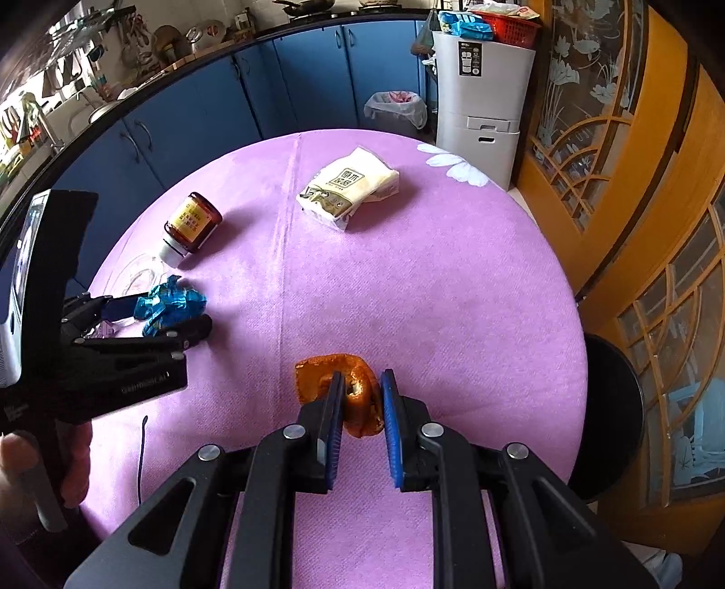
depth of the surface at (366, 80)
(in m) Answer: It's 1.148 metres away.
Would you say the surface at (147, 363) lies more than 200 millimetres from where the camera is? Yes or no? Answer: No
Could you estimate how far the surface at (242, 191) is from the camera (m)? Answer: I'd say 0.268 metres.
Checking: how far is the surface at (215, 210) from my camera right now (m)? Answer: The camera is 0.220 metres from the surface at (215, 210).
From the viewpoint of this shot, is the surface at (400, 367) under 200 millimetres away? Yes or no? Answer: Yes
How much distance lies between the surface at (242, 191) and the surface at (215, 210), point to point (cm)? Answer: Around 6.2 centimetres, point to point.
